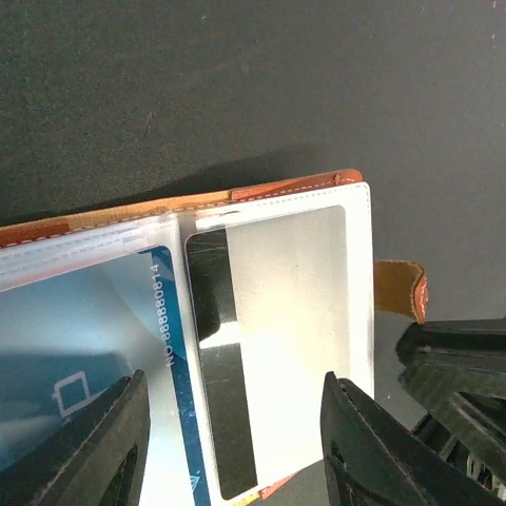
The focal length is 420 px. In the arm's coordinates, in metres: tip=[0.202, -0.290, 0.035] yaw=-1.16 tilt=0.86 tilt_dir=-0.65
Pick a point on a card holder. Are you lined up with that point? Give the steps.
Card holder: pixel (17, 329)
Spot straight below the gripper: (191, 381)
Gap right in the image ≈ -0.042 m
Gap up in the image ≈ 0.022 m
Image right, in the arm's axes = (cos(yaw), sin(yaw)) = (cos(-1.16), sin(-1.16)) = (0.399, -0.917)
Image up, in the arm's axes = (-sin(yaw), cos(yaw)) = (0.917, 0.399)
Move = gap right × image right + gap up × image up = -0.042 × (0.399, -0.917) + 0.022 × (0.917, 0.399) = (0.003, 0.047) m
Goal = tip + move = (0.202, -0.290) + (0.003, 0.047) = (0.205, -0.243) m
Distance to move = √(0.003² + 0.047²) = 0.047 m
Lined up (within 0.02 m)? 0.047 ≥ 0.02, so no
